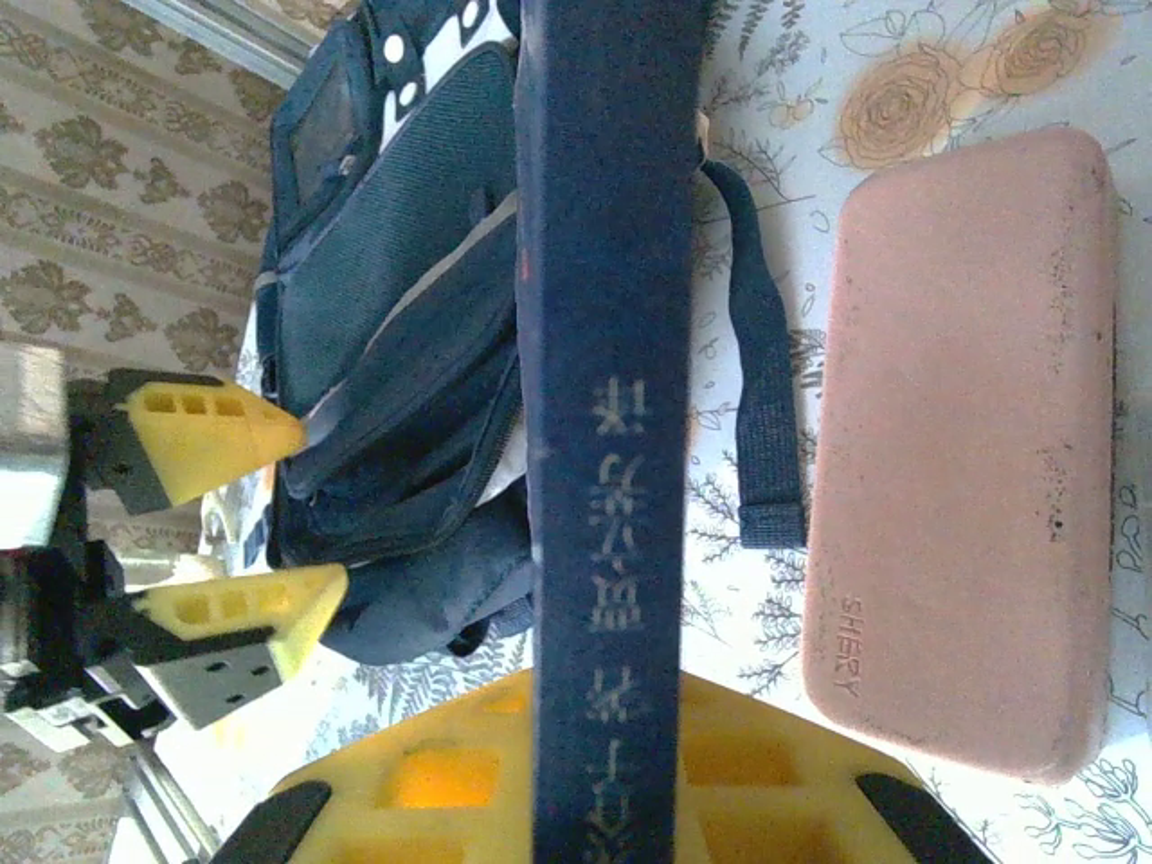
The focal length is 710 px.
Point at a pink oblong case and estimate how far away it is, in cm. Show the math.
Pixel: (954, 450)
Edge pixels: (953, 760), (965, 148)
Span in pixels = √((965 − 953)² + (760 − 148)²) = 612 px
Physical span ≈ 15.8 cm
Depth = focal length × physical span / span in pixels = 710 × 15.8 / 612 = 18.3 cm
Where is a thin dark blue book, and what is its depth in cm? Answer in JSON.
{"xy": [603, 360], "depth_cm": 4.8}
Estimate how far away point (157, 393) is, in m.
0.26
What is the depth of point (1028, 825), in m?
0.18
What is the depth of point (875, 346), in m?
0.20
